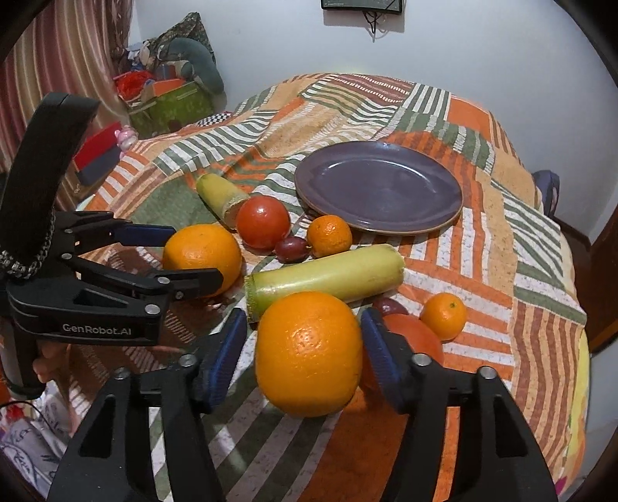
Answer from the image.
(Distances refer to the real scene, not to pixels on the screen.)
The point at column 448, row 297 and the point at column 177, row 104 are 160.3 cm apart.
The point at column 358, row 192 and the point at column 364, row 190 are 0.8 cm apart.
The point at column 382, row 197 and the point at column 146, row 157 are 36.9 cm apart.
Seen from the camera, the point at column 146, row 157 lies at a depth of 31.4 cm.
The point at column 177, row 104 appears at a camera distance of 109.6 cm.
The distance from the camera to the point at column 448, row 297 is 14.0 cm.
